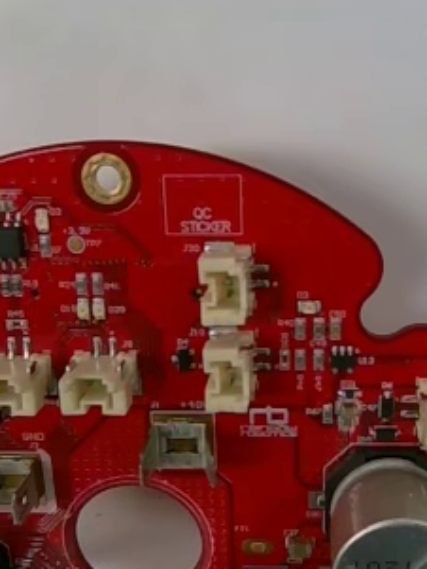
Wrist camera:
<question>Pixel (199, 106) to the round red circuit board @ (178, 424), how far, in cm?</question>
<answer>approx 4.7 centimeters</answer>
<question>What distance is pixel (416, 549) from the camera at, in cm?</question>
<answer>Roughly 8.5 centimeters.</answer>
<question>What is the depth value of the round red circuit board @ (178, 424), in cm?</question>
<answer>It's about 10.0 centimeters away.</answer>
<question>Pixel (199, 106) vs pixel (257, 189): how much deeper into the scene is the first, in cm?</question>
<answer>2.1 centimeters.</answer>
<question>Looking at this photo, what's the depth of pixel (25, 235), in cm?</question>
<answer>That's 9.7 centimeters.</answer>
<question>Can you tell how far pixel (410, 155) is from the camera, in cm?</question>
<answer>Approximately 10.9 centimeters.</answer>
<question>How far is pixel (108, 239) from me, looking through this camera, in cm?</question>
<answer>Maybe 9.6 centimeters.</answer>
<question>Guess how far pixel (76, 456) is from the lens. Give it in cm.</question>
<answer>Depth: 10.4 centimeters.</answer>
